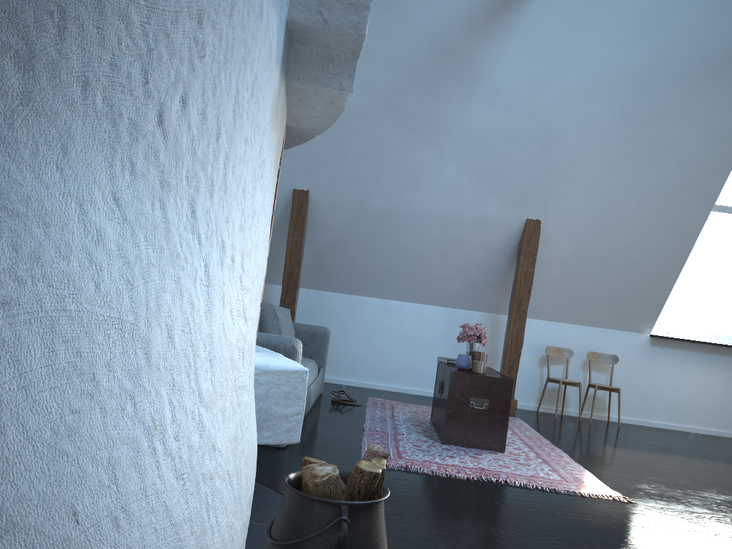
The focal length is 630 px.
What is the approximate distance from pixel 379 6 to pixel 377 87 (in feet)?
2.14

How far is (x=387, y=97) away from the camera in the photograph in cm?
539

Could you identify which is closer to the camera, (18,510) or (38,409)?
(18,510)

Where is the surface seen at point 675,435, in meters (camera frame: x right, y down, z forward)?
(3.02, 1.57, 6.18)

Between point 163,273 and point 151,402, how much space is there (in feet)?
0.64

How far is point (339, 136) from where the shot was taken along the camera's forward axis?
18.5 feet

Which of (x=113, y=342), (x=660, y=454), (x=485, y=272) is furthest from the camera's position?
(x=485, y=272)

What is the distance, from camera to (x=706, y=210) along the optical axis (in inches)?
225

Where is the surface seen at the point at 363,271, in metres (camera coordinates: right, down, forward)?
(-0.03, -0.03, 6.54)

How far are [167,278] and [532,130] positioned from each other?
497cm

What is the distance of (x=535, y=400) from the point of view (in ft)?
21.8

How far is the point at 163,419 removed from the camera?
85 centimetres

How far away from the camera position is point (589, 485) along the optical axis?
3.58 m

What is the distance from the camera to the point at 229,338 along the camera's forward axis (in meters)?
1.15

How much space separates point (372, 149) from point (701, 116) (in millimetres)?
2754

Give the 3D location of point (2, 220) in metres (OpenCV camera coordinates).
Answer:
(-0.40, -0.06, 0.69)

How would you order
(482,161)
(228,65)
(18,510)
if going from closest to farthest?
(18,510) → (228,65) → (482,161)

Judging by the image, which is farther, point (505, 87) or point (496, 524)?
point (505, 87)

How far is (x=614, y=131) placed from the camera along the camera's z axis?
537 centimetres

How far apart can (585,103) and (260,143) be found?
14.9 ft

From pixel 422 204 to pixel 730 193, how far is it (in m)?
3.54

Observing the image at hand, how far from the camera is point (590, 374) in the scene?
21.3ft

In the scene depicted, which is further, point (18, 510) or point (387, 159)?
point (387, 159)
